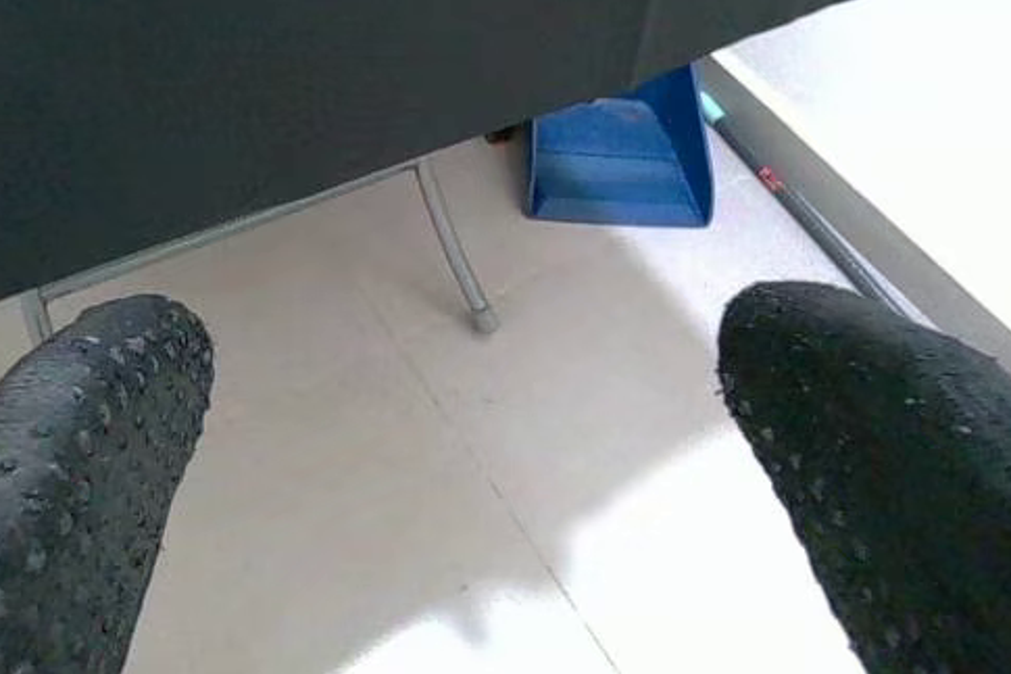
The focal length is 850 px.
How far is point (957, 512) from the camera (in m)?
0.064
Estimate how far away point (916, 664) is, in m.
0.069
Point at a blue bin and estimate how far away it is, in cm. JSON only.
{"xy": [622, 153], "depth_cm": 101.3}
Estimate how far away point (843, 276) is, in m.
1.056
